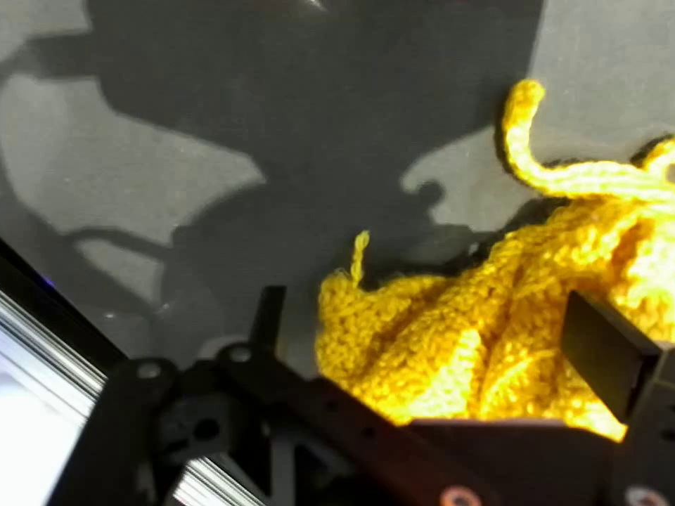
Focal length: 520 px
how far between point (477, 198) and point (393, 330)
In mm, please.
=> Straight line: 65 mm.
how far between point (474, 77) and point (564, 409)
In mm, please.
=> Straight line: 120 mm.
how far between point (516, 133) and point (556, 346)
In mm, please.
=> Straight line: 78 mm.
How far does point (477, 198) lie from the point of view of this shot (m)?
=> Estimated at 0.215 m.
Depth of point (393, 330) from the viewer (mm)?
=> It's about 217 mm away.
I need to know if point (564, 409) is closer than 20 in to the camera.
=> Yes
